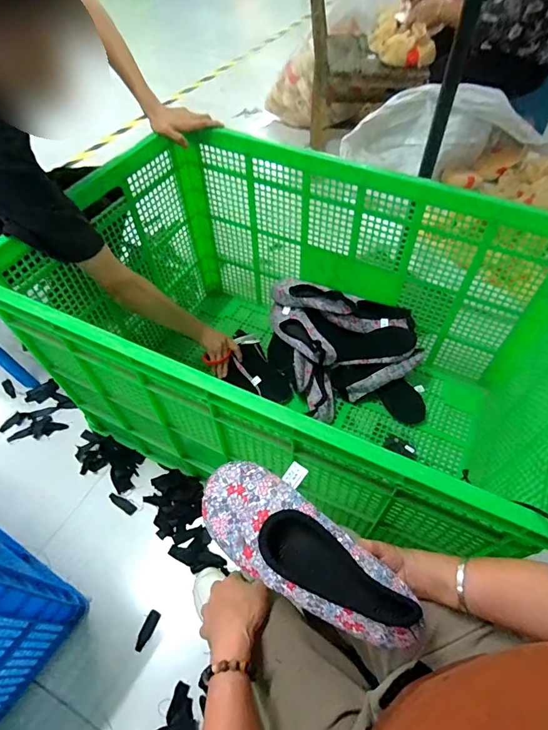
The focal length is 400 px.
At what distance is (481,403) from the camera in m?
1.14

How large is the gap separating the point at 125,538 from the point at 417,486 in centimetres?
75.6

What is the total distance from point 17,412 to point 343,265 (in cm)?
102.8

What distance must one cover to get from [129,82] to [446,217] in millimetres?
814

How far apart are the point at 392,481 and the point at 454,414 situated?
2.405 ft

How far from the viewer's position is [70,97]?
808mm

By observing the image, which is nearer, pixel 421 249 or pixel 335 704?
pixel 335 704

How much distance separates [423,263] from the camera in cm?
102.9

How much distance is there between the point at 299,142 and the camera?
7.907 ft

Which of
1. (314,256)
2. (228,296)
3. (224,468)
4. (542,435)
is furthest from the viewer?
(228,296)

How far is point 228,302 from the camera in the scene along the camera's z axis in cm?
145.9

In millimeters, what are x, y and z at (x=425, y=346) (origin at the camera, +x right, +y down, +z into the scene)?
(451, -51, 1171)

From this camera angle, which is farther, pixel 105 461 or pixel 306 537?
pixel 105 461

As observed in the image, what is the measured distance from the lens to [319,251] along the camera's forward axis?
3.828 ft

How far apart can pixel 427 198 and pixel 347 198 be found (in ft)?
0.63

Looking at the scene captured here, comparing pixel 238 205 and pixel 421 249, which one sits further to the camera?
pixel 238 205

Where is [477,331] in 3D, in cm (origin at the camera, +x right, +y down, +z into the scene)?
(55.7, -8.8, 107.7)

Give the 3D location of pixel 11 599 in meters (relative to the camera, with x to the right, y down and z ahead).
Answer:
(-0.432, 0.390, 0.648)

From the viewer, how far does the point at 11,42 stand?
2.333 feet

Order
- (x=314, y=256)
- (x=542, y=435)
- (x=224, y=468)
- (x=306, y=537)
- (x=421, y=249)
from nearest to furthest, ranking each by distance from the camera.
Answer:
(x=306, y=537), (x=224, y=468), (x=542, y=435), (x=421, y=249), (x=314, y=256)

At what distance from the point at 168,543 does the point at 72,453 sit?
0.38 meters

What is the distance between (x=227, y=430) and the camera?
678mm

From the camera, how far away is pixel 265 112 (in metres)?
2.58
